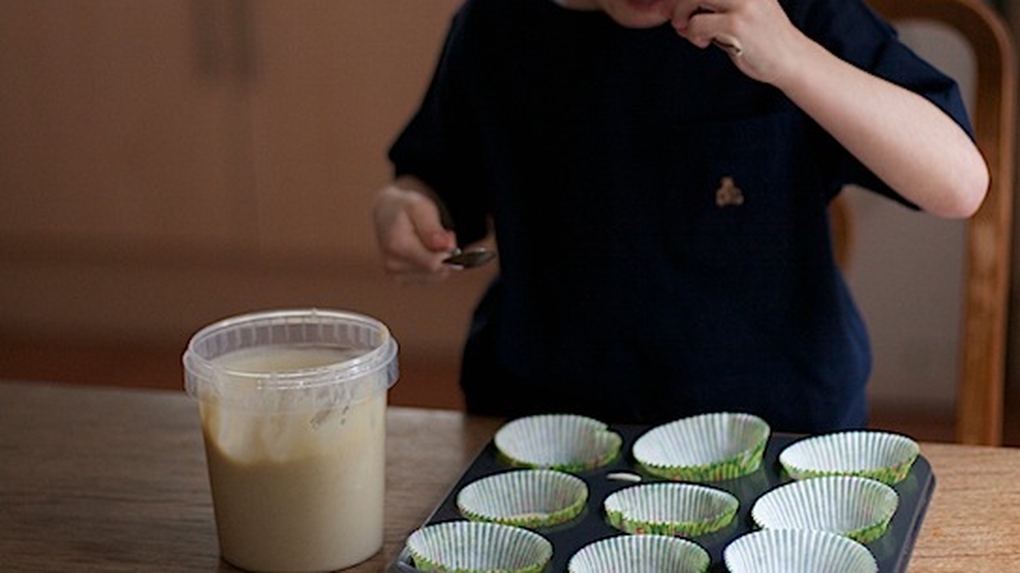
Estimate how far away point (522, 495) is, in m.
1.240
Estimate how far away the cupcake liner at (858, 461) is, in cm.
126.7
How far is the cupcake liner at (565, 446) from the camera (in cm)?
130.3
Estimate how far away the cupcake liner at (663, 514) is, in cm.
120.9
